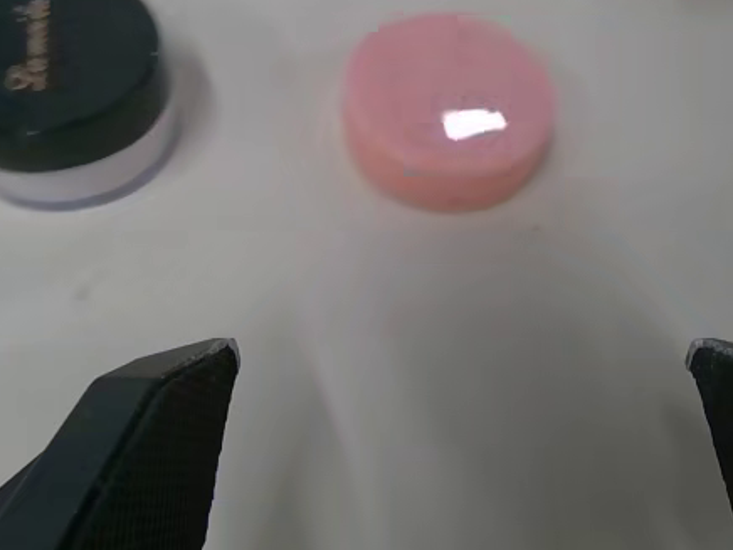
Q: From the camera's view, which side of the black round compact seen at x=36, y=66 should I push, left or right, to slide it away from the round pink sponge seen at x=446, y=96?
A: right
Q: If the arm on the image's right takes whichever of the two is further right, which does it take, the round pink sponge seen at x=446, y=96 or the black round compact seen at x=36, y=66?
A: the round pink sponge
